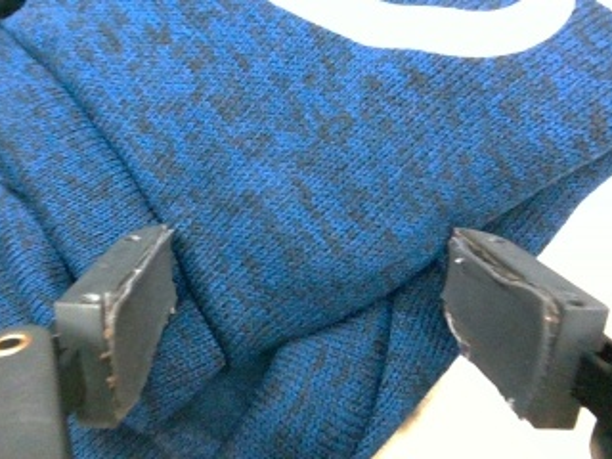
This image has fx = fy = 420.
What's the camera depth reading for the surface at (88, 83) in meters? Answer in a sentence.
It's roughly 0.121 meters from the lens.
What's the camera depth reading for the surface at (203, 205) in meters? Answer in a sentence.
It's roughly 0.109 meters from the lens.
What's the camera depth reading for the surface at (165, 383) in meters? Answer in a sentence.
It's roughly 0.093 meters from the lens.
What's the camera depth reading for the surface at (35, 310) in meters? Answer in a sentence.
It's roughly 0.093 meters from the lens.
